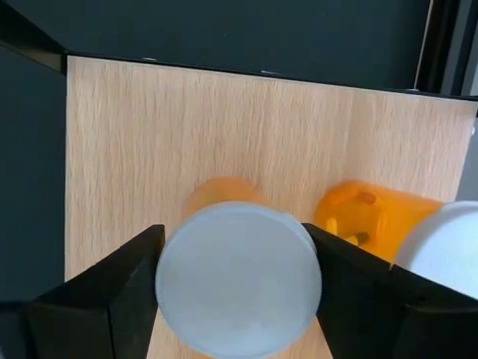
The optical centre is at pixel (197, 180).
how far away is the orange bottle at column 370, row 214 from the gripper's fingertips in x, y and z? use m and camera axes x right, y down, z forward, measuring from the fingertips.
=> [0.067, -0.003, 0.036]
